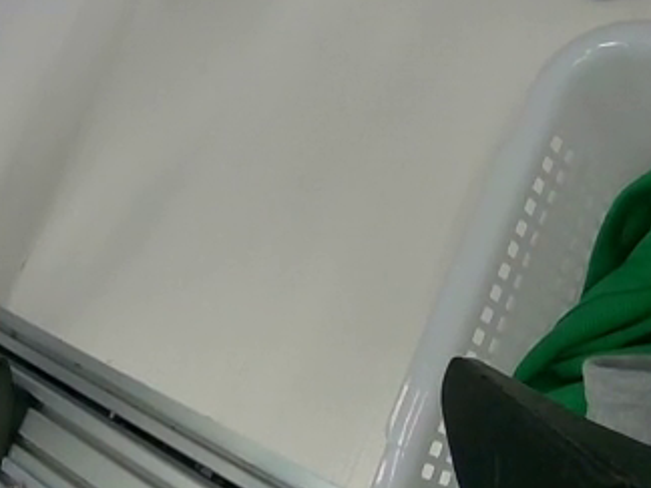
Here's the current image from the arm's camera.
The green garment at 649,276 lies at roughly 36.0 cm from the camera.
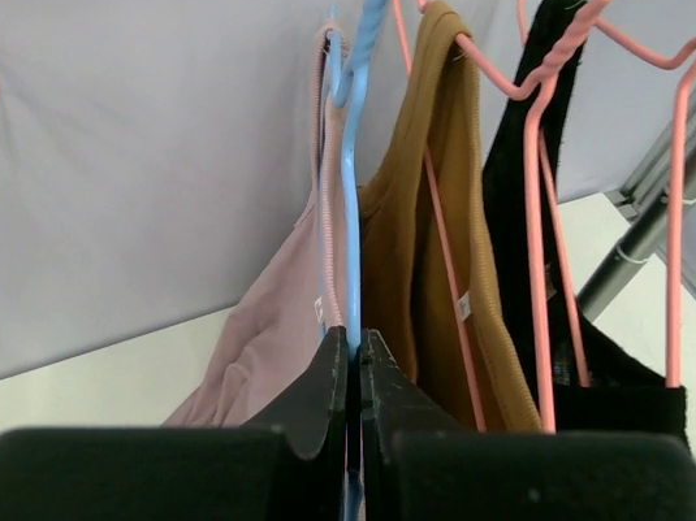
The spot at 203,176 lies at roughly 41.7 cm from the camera.
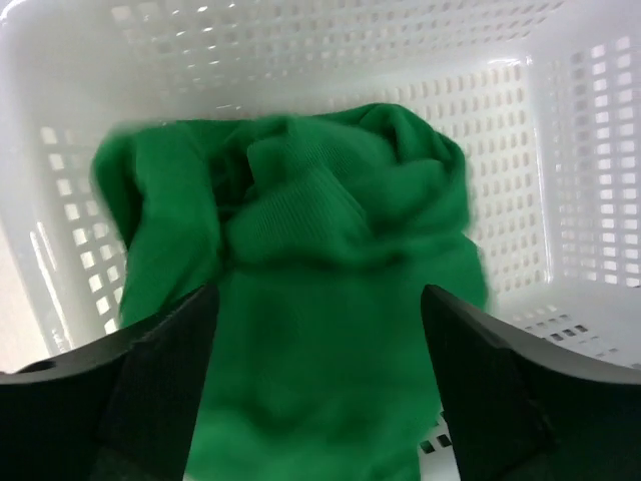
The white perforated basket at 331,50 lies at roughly 22.2 cm from the camera.
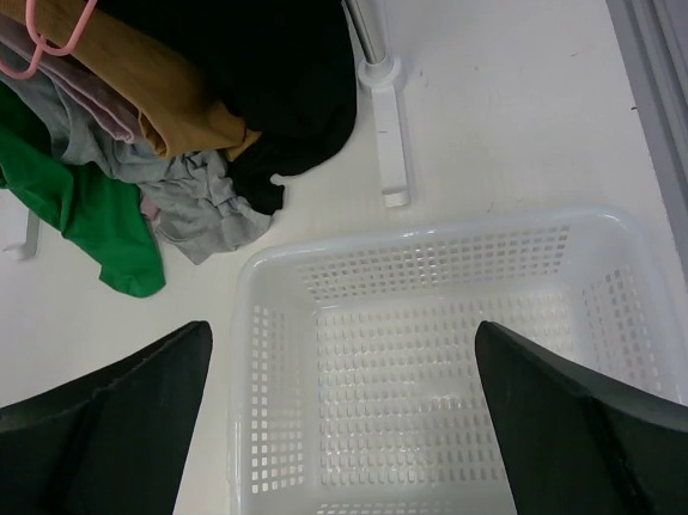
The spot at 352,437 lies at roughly 46.5 cm from the camera.
